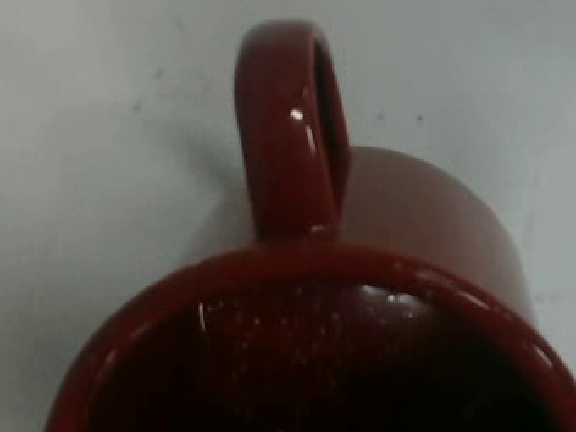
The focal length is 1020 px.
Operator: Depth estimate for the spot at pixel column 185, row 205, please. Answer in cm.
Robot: approx. 34 cm
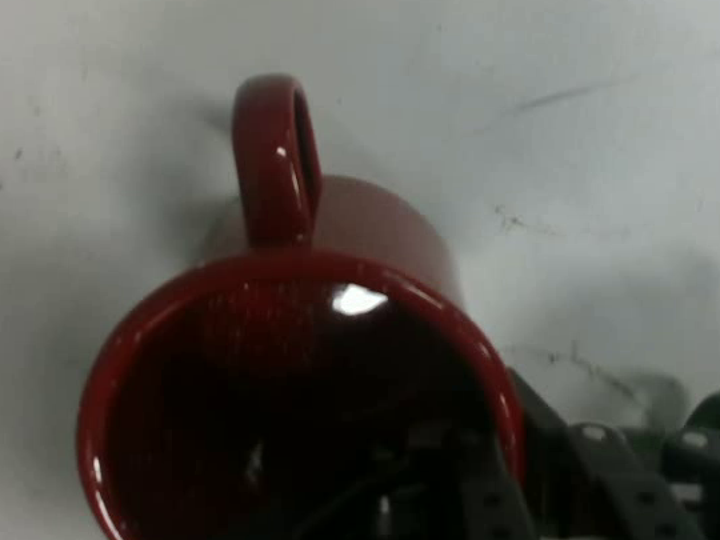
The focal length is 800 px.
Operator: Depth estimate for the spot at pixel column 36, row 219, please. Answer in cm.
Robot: approx. 27 cm
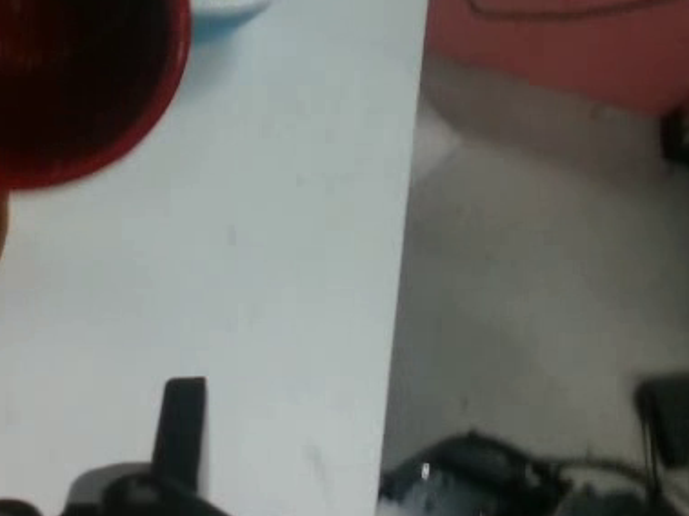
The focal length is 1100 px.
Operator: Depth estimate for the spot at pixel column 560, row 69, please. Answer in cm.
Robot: approx. 152 cm
